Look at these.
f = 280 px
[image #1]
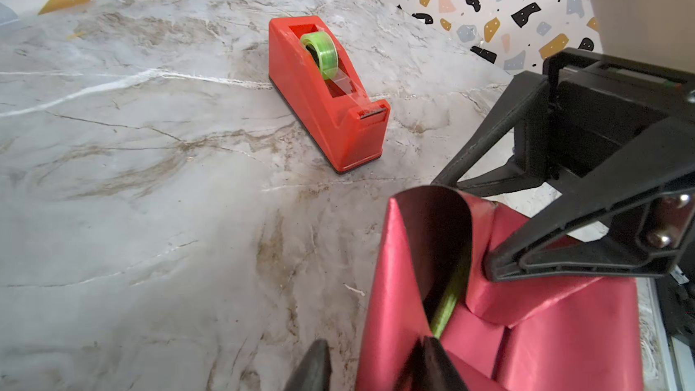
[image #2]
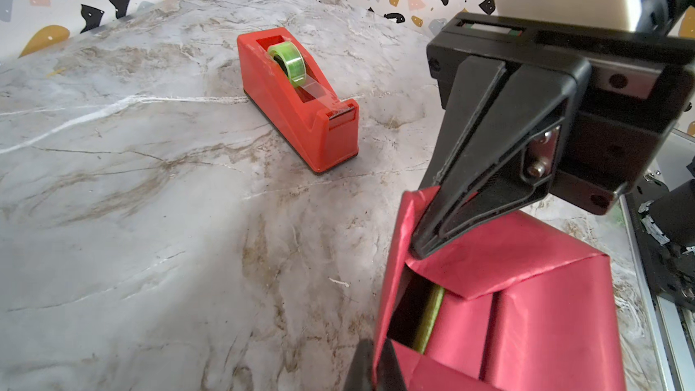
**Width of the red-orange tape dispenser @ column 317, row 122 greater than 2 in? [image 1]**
Yes

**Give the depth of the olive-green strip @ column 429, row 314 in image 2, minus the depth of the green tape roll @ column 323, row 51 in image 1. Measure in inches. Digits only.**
-6.1

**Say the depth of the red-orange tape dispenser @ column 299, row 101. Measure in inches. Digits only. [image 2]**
10.8

